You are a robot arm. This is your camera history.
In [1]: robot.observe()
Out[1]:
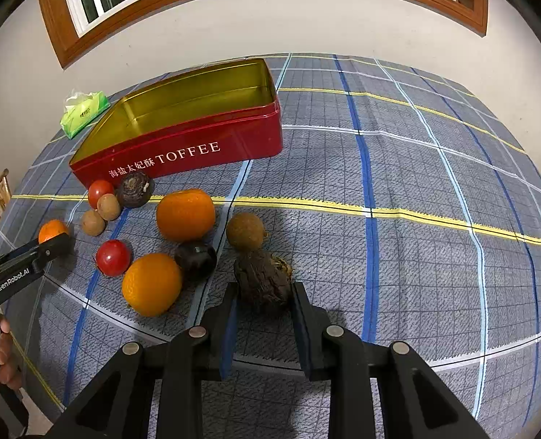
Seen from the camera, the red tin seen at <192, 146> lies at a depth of 17.6 centimeters.
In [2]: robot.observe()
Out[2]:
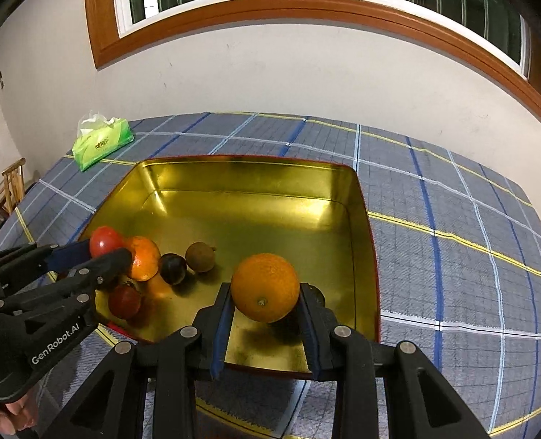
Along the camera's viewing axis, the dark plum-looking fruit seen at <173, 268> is 15.9 centimeters out.
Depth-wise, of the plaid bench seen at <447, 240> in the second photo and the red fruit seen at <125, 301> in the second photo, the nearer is the red fruit.
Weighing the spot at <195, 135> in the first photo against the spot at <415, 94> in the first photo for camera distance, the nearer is the spot at <195, 135> in the first photo.
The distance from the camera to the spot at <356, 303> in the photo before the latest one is 12.0 centimeters.
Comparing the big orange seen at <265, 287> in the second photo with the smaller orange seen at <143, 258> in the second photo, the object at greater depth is the smaller orange.
